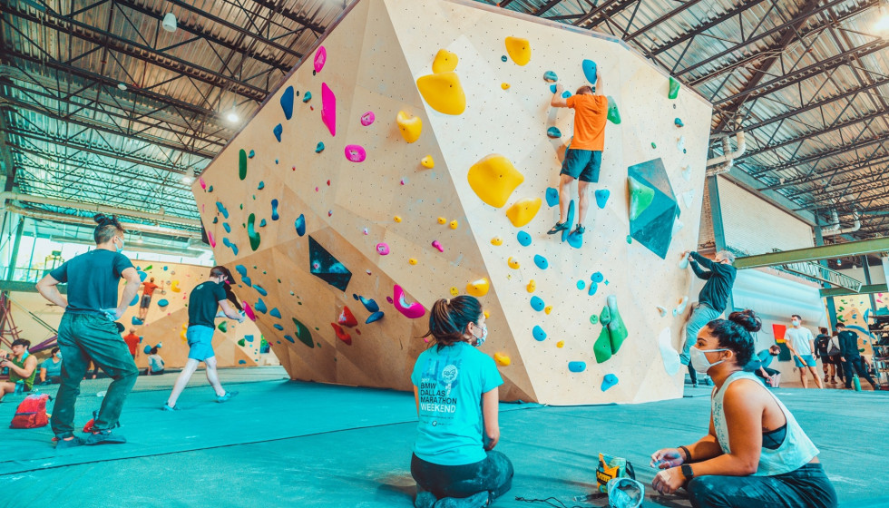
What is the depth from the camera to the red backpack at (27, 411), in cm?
330.7
